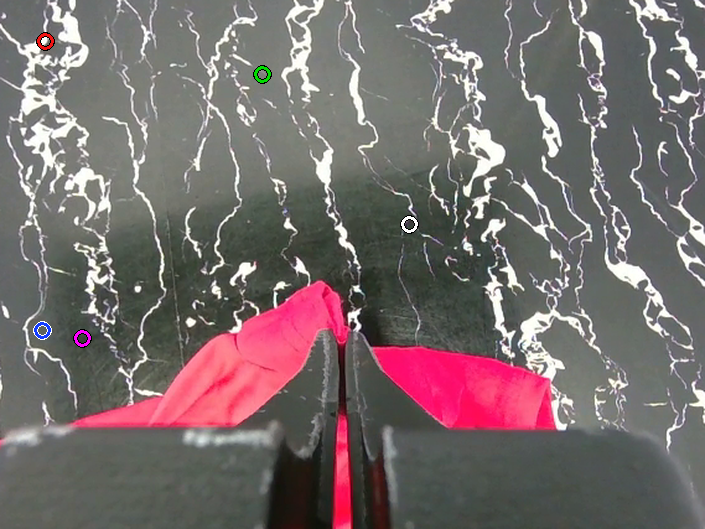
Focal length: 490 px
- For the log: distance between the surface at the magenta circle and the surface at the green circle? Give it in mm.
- around 248 mm
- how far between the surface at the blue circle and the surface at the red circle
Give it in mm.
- around 243 mm
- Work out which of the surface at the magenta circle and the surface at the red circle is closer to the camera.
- the surface at the magenta circle
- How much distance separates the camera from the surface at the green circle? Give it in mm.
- around 397 mm
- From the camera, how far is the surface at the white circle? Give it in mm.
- around 368 mm
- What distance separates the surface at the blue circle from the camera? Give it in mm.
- around 356 mm
